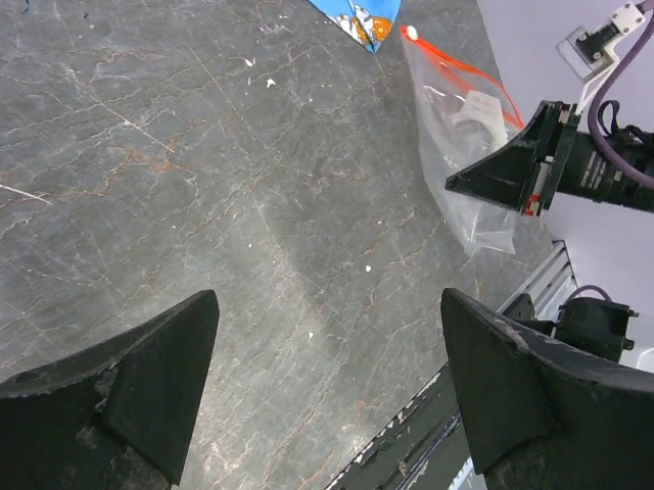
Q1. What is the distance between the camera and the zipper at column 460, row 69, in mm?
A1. ~600 millimetres.

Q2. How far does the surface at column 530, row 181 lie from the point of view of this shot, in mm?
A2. ~351 millimetres.

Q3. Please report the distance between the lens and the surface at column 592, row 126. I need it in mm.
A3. ~322 millimetres.

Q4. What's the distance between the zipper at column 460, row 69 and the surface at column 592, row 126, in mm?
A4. ~325 millimetres.

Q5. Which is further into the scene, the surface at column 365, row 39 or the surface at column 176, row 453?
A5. The surface at column 365, row 39.

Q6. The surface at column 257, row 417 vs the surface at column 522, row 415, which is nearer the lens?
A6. The surface at column 522, row 415.

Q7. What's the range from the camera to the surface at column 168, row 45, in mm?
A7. ~306 millimetres.

